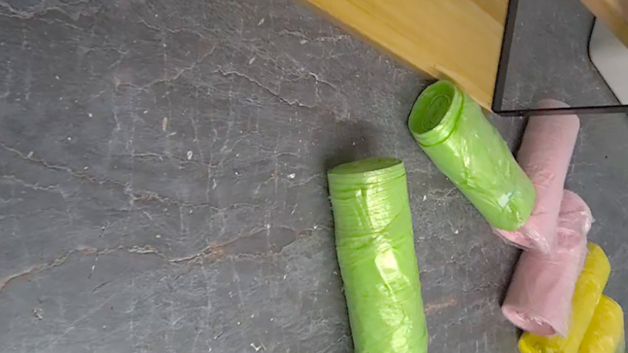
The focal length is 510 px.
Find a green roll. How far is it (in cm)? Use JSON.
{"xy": [377, 270], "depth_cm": 33.0}
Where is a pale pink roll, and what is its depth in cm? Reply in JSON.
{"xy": [543, 279], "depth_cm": 46.7}
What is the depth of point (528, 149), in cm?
48.9
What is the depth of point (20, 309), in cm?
23.8
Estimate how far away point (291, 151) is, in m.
0.336
